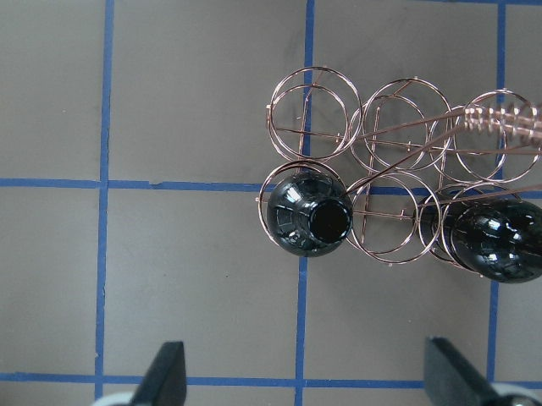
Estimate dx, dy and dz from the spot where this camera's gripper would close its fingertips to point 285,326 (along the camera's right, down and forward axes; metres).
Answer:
(0.001, 0.093, 0.316)

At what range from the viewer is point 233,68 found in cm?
47.0

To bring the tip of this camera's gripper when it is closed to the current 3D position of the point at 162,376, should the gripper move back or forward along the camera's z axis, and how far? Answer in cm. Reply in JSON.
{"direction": "back", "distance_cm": 4.3}

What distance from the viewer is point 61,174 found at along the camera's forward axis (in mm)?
468

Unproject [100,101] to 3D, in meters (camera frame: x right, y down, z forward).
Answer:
(-0.210, -0.118, 0.468)

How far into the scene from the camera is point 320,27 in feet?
1.54

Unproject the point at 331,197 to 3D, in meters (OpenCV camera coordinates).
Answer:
(0.032, -0.002, 0.228)

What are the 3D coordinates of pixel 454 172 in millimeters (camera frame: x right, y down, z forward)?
(216, -34, 474)

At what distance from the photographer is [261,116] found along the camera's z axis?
18.57 inches

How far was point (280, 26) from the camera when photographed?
47.0 centimetres

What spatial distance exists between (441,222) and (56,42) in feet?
1.57

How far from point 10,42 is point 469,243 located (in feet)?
1.80

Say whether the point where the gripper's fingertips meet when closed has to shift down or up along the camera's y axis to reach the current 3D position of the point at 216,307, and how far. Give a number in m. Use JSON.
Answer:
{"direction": "down", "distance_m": 0.070}

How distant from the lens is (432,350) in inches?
5.46

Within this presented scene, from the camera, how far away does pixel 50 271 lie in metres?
0.47

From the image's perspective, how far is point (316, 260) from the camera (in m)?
0.47

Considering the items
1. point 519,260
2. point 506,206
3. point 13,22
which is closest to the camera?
point 519,260

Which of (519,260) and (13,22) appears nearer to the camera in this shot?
(519,260)

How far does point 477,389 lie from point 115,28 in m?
0.51

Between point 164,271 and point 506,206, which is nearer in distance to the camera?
point 506,206

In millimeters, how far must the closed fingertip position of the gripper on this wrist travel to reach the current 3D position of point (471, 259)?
237

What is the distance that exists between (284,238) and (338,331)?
223 mm

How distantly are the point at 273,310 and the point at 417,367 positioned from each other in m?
0.19

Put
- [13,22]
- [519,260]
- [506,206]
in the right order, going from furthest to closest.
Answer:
[13,22] → [506,206] → [519,260]

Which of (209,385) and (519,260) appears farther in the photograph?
(209,385)

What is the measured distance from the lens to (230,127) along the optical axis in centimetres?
47.1

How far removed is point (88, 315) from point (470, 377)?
46.4 cm
